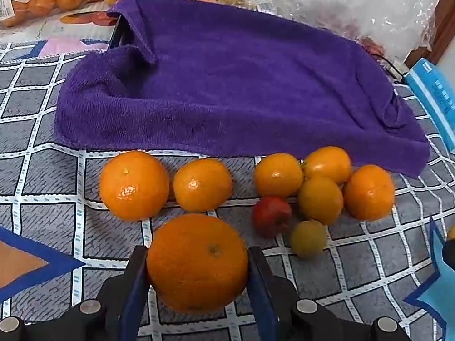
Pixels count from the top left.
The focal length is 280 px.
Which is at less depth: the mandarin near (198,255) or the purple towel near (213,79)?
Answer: the mandarin
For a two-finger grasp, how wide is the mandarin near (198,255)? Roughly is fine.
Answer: 37mm
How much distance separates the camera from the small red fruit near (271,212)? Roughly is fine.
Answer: 163mm
